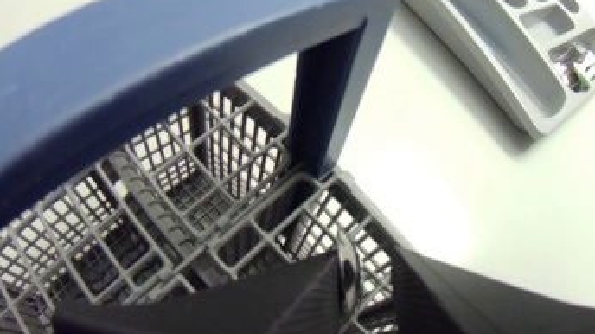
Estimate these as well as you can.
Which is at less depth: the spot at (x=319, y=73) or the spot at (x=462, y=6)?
spot at (x=319, y=73)
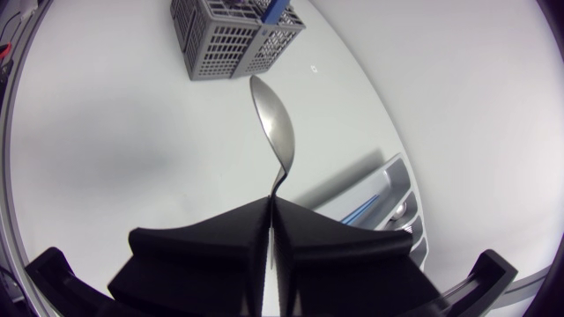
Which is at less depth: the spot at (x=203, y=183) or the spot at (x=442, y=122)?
spot at (x=203, y=183)
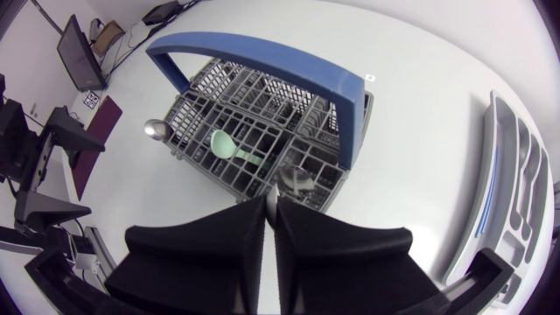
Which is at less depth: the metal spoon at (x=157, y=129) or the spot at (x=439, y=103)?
metal spoon at (x=157, y=129)
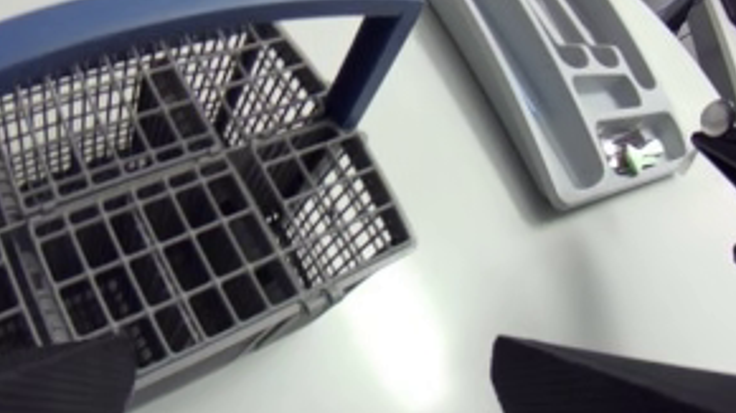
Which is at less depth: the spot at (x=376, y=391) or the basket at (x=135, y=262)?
basket at (x=135, y=262)
